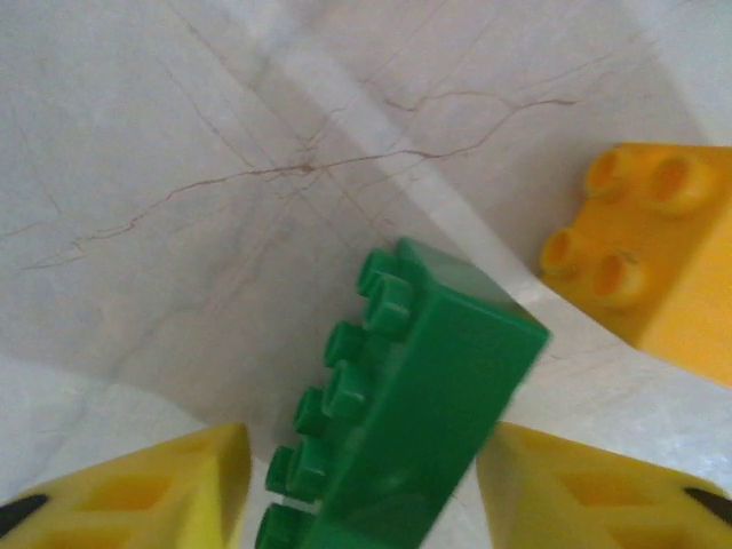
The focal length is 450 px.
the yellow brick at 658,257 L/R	right
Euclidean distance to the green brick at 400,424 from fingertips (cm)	3
